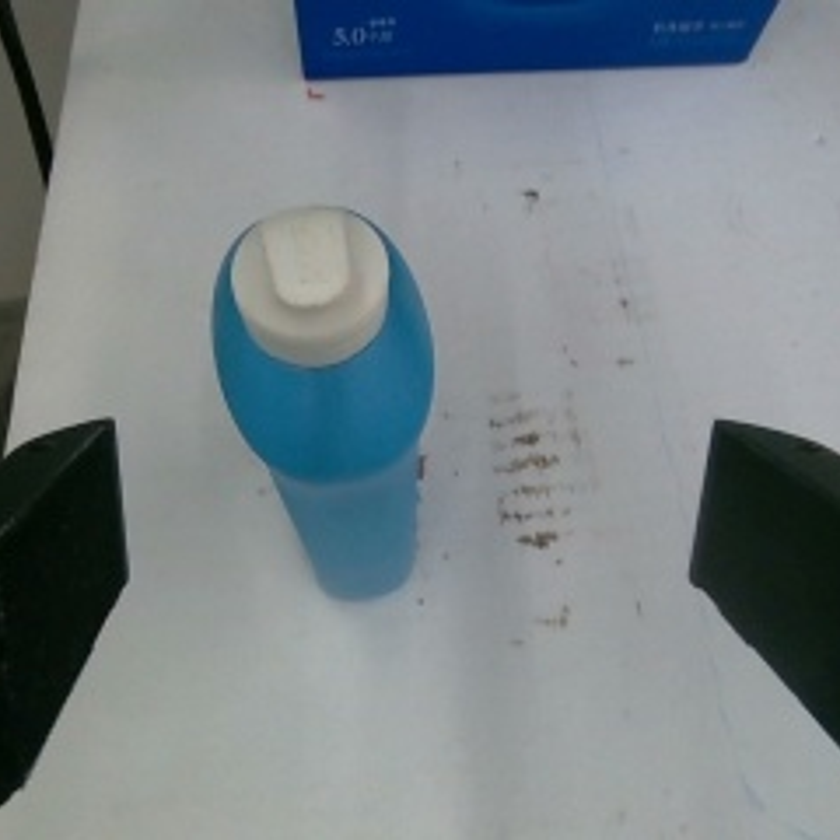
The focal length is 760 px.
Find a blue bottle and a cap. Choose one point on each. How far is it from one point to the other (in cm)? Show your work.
Blue bottle: pixel (320, 337), depth ≈ 14.9 cm
Cap: pixel (309, 267), depth ≈ 14.2 cm
Difference in the image plane ≈ 1.2 cm
Depth difference = 14.9 − 14.2 = 0.7 cm
Total distance = √(difference in the image plane² + depth difference²) = √(1.2² + 0.7²) = 1.4 cm
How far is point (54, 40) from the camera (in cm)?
125.2
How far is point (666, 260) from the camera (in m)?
0.369
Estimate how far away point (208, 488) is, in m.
0.333
